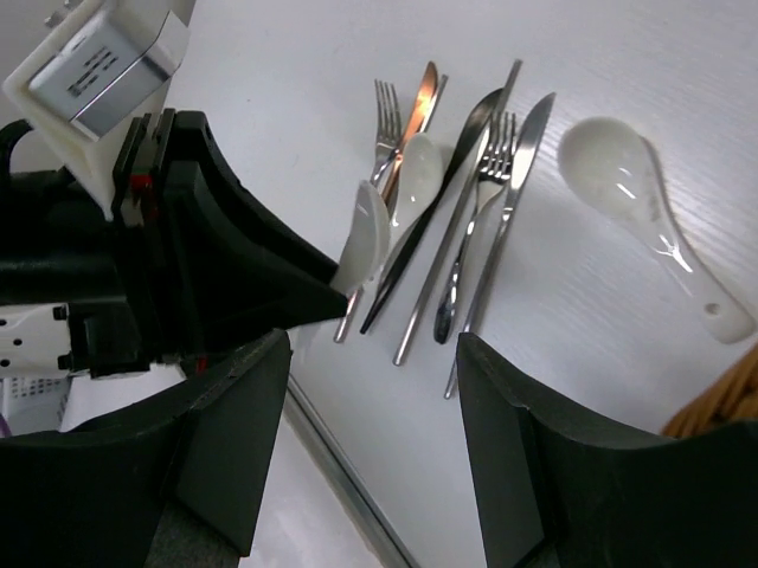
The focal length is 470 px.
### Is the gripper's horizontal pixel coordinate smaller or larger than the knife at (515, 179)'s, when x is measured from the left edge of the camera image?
smaller

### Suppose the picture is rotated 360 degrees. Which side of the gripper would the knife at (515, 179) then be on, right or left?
right

